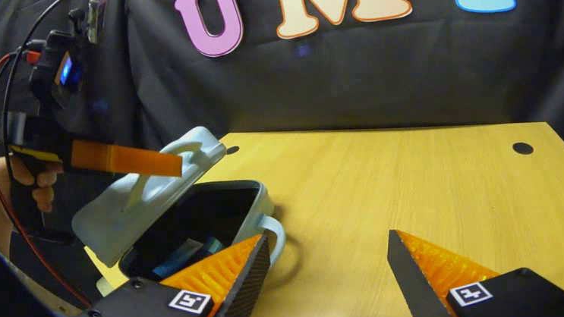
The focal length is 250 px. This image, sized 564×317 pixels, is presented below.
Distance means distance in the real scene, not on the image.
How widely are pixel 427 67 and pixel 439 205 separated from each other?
0.41 m

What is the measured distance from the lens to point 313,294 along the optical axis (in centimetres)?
31.5

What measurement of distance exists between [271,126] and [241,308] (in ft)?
2.59

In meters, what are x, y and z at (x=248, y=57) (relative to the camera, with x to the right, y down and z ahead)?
(-0.118, -0.360, 0.718)

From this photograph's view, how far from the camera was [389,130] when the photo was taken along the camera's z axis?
0.67 m

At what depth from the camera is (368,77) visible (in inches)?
23.90

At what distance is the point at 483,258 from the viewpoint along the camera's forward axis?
24.5 cm

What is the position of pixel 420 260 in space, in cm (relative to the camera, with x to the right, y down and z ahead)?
(6.6, 6.2, 10.0)

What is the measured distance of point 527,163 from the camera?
1.116 feet

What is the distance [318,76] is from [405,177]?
406 millimetres

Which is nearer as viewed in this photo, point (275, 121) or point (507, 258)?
point (507, 258)

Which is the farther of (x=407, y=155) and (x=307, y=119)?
(x=307, y=119)

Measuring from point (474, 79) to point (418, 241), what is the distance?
624 millimetres

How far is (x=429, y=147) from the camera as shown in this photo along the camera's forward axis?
53.3cm

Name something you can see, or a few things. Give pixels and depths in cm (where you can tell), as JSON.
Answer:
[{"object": "small pale blue suitcase", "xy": [158, 206]}, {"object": "wooden table", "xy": [415, 189], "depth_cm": 43.6}]

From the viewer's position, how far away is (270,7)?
1.943ft

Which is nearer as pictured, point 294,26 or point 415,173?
point 415,173

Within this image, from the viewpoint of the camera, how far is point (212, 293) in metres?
0.09
